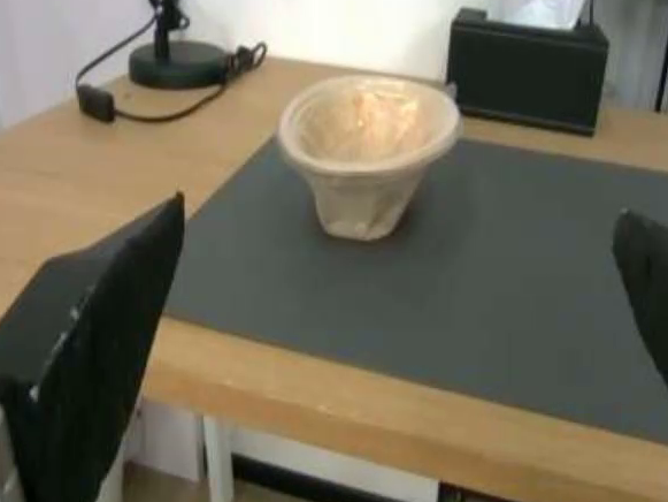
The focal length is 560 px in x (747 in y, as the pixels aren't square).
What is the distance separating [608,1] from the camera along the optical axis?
2.722 meters

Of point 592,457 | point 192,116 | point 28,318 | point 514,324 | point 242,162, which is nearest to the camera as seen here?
point 28,318

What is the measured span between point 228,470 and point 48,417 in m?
1.278

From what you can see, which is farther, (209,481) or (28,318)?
(209,481)

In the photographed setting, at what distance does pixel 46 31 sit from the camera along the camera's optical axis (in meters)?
1.039

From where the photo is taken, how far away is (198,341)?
37.0cm

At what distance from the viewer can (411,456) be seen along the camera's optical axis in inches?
12.55

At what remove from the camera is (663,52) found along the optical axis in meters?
2.701

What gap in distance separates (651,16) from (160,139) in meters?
2.826

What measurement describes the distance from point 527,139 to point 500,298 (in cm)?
31.9

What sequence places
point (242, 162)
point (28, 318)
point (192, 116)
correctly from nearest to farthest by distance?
1. point (28, 318)
2. point (242, 162)
3. point (192, 116)

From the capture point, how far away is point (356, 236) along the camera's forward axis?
0.458m

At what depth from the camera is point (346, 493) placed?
4.259 ft

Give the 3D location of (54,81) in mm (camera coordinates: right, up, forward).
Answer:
(-528, 241, 1067)

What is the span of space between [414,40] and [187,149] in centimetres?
43.2

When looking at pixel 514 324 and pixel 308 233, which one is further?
pixel 308 233

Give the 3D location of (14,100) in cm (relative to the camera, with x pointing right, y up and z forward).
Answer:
(-62.6, 22.1, 110.7)

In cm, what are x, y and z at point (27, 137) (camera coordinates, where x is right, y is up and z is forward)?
(-33.3, 9.3, 61.5)

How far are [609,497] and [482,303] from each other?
0.464ft

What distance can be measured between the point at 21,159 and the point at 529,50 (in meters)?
0.589

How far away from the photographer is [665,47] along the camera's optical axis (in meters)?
2.702

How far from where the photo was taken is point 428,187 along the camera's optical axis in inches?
21.72

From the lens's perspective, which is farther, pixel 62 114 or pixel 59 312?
pixel 62 114
